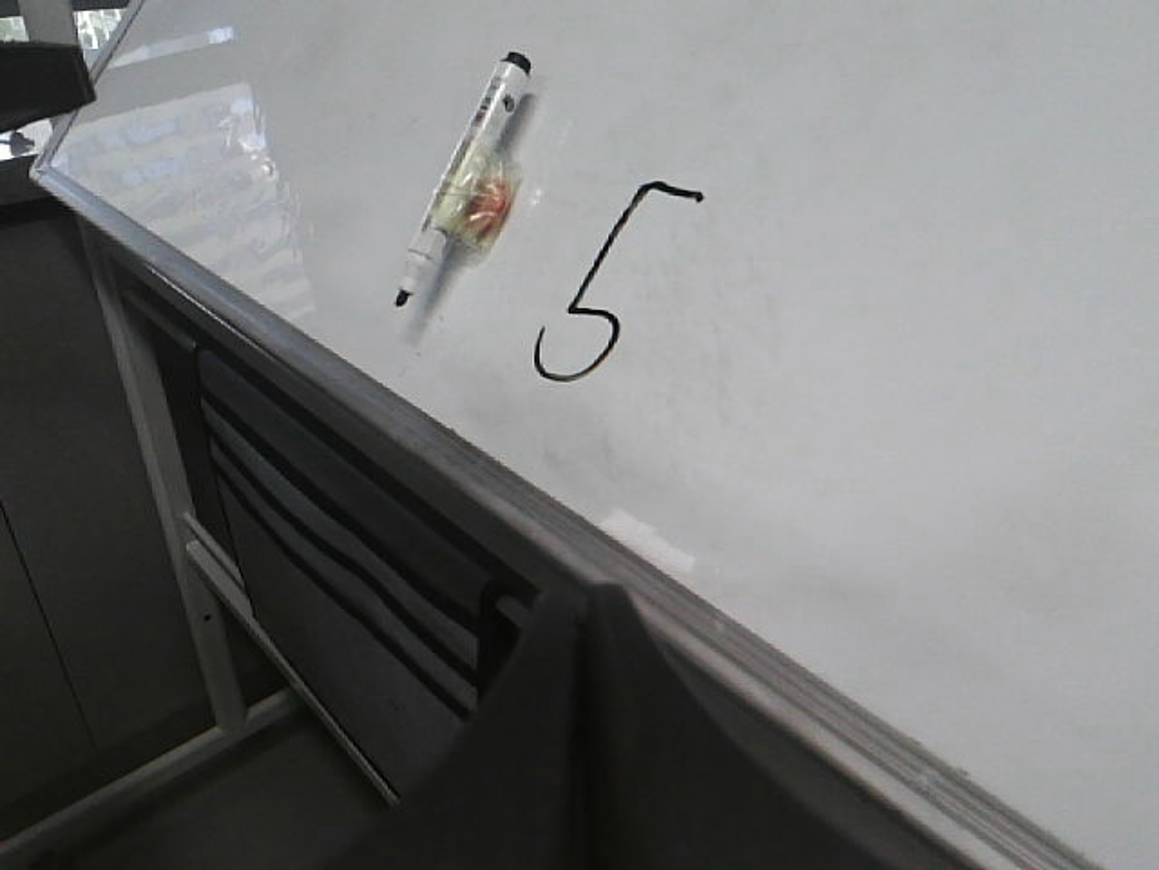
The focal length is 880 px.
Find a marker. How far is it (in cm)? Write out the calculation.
Location: (504, 89)
Opposite edges: (402, 305), (520, 54)
Span in the image = sqrt((520 - 402)**2 + (305 - 54)**2) = 277 px
Actual span ~ 13.1 cm
Distance from the camera = focal length * actual span / span in the image = 880 * 13.1 / 277 = 41.6 cm
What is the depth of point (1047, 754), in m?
0.23
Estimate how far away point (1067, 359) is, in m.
0.26
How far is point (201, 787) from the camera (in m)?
1.19
